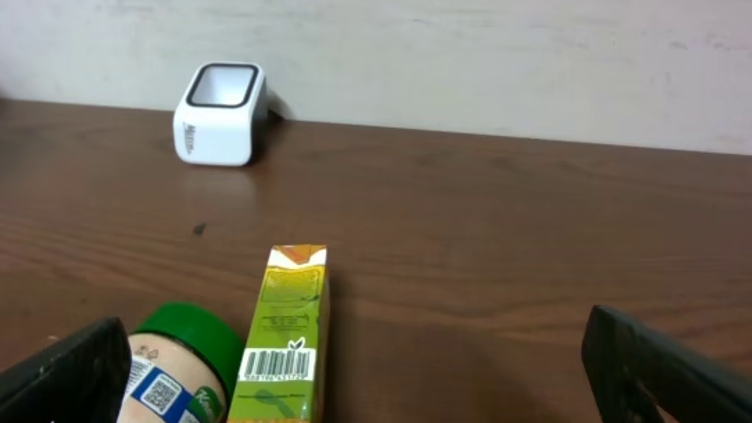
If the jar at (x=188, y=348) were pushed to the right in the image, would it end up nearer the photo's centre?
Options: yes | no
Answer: yes
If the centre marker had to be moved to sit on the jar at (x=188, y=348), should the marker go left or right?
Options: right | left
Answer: left
